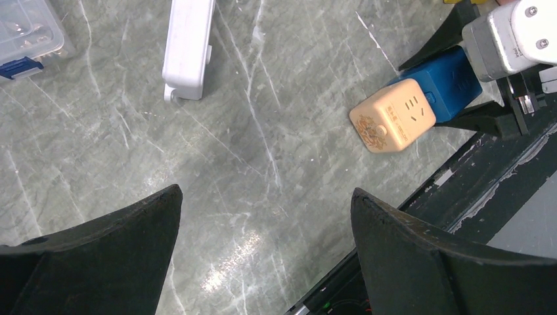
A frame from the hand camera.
Question: From the viewpoint of someone looking out from the camera, is the long white power strip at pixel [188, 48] on their right or left?
Answer: Left

Question: If the camera swivels sideways, in which direction, left or right, is the blue cube at pixel [445, 78] lost before it is ever centred?
Answer: Left

Question: Rotate the picture so its right edge becomes the top. Is the long white power strip now above or below the blue cube at pixel [445, 78]?
Answer: Below

Question: Which side of the beige cube at pixel [391, 118] do I put my fingers on to slide it closer to the gripper, left or right, in the camera view?
Answer: Right

